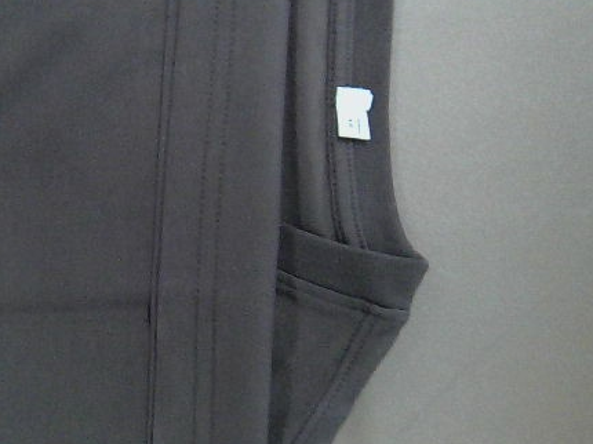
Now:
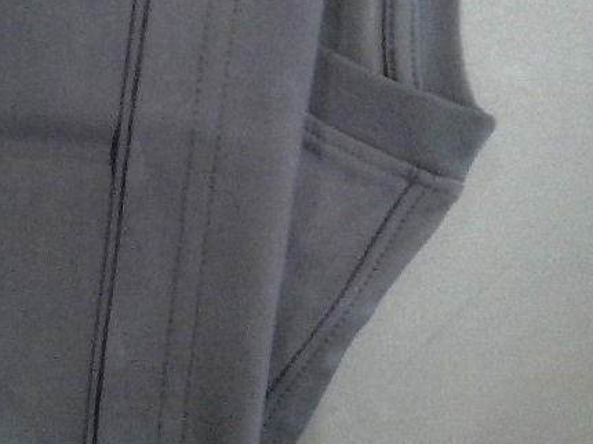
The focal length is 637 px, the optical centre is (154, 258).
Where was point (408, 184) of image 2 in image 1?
[364, 315]
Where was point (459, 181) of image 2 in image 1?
[404, 310]
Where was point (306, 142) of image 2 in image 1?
[284, 291]
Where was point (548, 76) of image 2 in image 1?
[478, 219]
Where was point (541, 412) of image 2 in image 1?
out of view
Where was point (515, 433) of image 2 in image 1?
out of view
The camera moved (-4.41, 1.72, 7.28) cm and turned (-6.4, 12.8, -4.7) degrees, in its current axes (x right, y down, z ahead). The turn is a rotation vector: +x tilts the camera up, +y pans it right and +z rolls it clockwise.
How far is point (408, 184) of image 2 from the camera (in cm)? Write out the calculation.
In image 1: (364, 315)
Lens distortion: small
With the camera's turn undone = (364, 315) rotated by (6.4, -12.8, 4.7) degrees = (212, 253)
Parallax in x = 212 − 408 = -196 px
Pixels from centre = 212 − 154 = 58 px
Depth = (focal length × move right − pixels from centre × move ahead) ÷ parallax = (637 × (-4.41) − 58 × 7.28) ÷ (-196) = (-2809.17 − 422.24) ÷ (-196) = -3231.41 ÷ (-196) = 16.5 cm
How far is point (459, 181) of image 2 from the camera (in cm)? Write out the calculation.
In image 1: (404, 310)
Lens distortion: small
With the camera's turn undone = (404, 310) rotated by (6.4, -12.8, 4.7) degrees = (248, 251)
Parallax in x = 248 − 459 = -211 px
Pixels from centre = 248 − 154 = 94 px
Depth = (focal length × move right − pixels from centre × move ahead) ÷ parallax = (637 × (-4.41) − 94 × 7.28) ÷ (-211) = (-2809.17 − 684.32) ÷ (-211) = -3493.49 ÷ (-211) = 16.6 cm
